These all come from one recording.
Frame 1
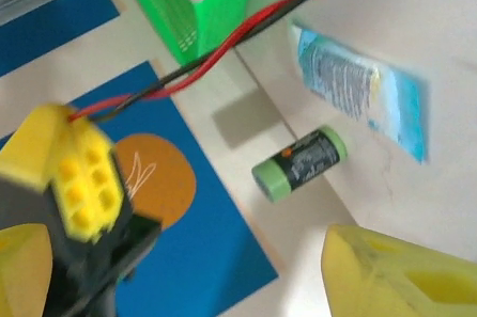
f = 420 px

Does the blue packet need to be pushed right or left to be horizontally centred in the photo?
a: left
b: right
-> a: left
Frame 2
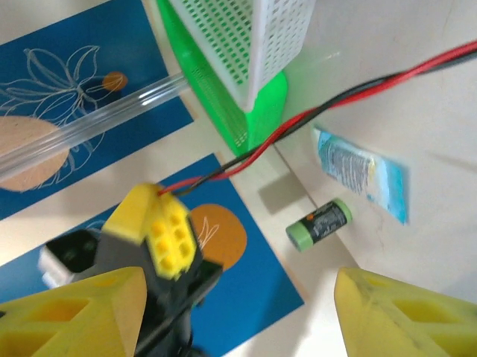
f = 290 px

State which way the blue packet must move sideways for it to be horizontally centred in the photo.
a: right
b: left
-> b: left
